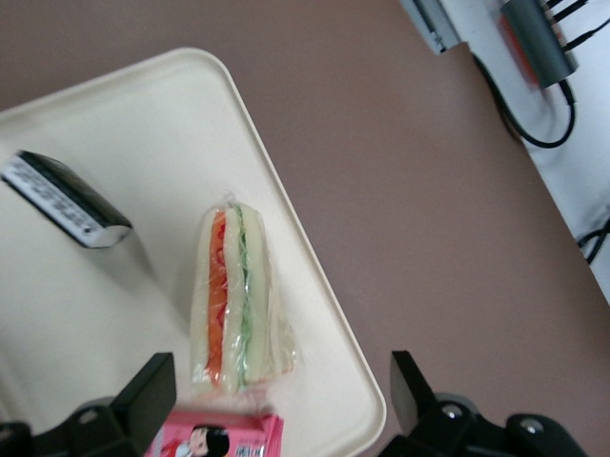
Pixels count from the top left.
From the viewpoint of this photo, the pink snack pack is 27.7cm away.
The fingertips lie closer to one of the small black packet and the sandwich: the sandwich.
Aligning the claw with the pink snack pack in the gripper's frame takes 5.7cm to the left and 12.1cm down.
